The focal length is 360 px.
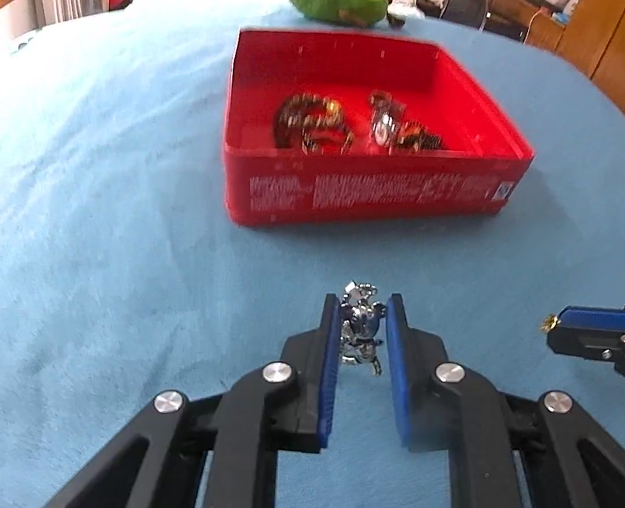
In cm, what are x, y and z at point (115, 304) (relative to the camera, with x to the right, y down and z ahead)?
(-13.4, 3.6, 21.2)

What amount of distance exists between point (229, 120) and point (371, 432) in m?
0.22

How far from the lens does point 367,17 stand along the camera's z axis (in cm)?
50.8

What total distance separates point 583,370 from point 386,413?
0.557ft

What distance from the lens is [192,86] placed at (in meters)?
0.37

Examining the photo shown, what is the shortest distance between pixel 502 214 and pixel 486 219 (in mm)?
23

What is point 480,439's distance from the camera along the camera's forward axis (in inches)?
2.10

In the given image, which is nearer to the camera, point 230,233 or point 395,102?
point 230,233

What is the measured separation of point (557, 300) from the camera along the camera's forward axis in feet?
0.82

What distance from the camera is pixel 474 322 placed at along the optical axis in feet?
0.77

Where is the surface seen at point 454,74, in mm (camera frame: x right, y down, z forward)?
(162, -208, 352)

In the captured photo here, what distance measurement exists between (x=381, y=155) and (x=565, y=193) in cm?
27.2

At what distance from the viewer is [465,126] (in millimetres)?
353

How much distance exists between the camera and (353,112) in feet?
1.20

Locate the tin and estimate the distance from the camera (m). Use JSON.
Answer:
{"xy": [356, 125], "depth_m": 0.353}

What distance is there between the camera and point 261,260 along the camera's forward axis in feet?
0.81

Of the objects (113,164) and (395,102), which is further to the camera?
(395,102)

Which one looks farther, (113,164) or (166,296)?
(113,164)
